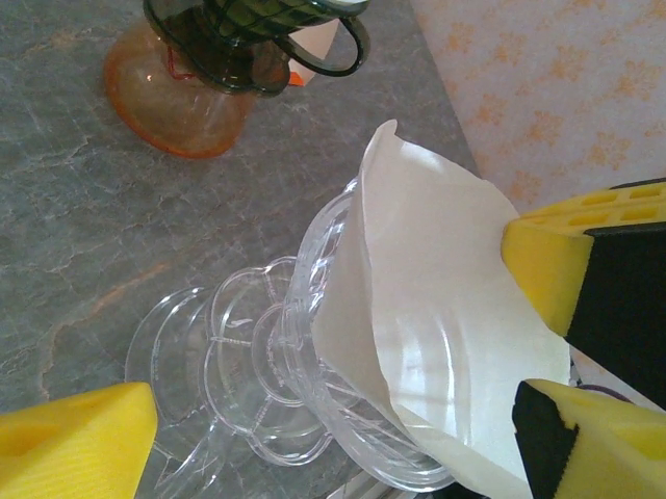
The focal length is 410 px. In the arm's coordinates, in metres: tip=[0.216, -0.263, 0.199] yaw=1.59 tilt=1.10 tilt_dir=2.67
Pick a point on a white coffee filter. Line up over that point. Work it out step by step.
White coffee filter: at (437, 281)
Spot straight below the gripper: (104, 429)
Offset right in the image ≈ 0.050 m
Offset up in the image ≈ 0.043 m
Image right, in the arm's axes = (cos(yaw), sin(yaw)) = (cos(1.59), sin(1.59)) = (-0.019, 1.000)
Image up, in the arm's axes = (-sin(yaw), cos(yaw)) = (-1.000, -0.019)
Move = offset right * image right + offset up * image up = 0.050 * (-0.019, 1.000) + 0.043 * (-1.000, -0.019) = (-0.044, 0.049) m
Goal = tip + move = (0.216, -0.263) + (-0.044, 0.049) = (0.172, -0.214) m
Distance to move = sqrt((-0.044)^2 + 0.049^2) = 0.066 m
Lined up already (within 0.02 m)? 0.066 >= 0.02, so no
